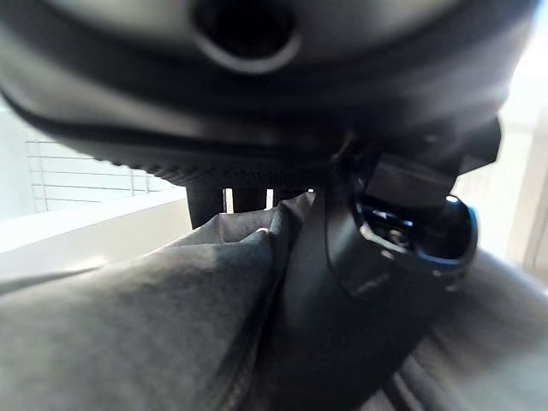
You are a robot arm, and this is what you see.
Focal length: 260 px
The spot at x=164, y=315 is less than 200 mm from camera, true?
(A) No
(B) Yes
(B) Yes
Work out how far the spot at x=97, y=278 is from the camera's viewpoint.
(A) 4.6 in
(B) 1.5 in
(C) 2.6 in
(C) 2.6 in
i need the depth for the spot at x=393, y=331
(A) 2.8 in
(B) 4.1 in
(A) 2.8 in
